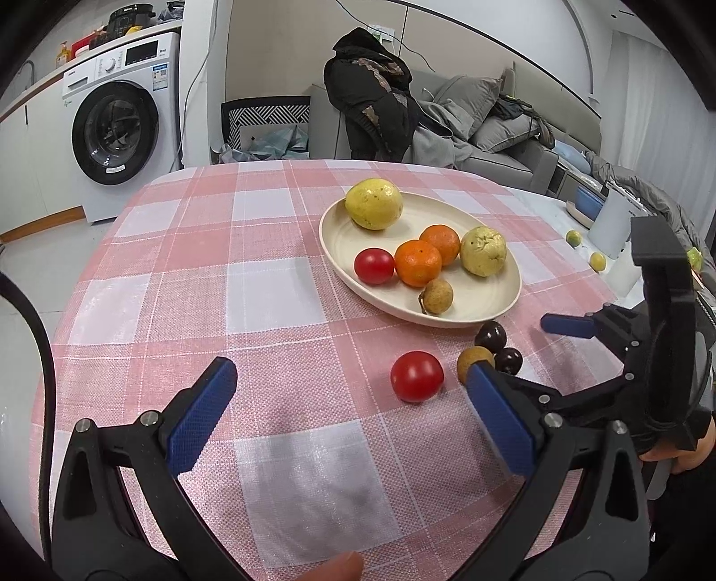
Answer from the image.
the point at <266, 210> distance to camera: 293 mm
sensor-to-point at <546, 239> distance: 359 mm
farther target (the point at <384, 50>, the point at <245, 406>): the point at <384, 50>
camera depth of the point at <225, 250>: 234 mm
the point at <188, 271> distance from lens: 208 mm
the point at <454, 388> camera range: 164 mm
